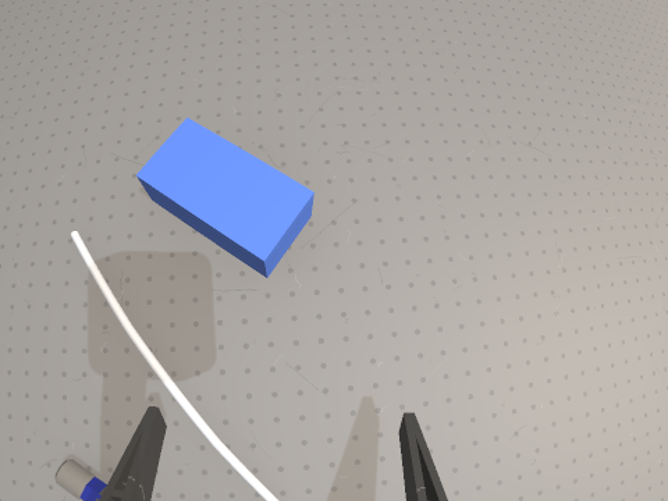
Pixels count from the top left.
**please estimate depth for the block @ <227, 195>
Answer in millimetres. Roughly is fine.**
133

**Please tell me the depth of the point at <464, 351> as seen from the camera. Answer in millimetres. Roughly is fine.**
145

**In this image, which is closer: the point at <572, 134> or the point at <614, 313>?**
point at <614, 313>

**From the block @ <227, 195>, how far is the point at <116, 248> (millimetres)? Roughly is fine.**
48

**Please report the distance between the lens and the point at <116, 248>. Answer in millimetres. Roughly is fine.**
144

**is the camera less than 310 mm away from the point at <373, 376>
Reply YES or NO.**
YES.

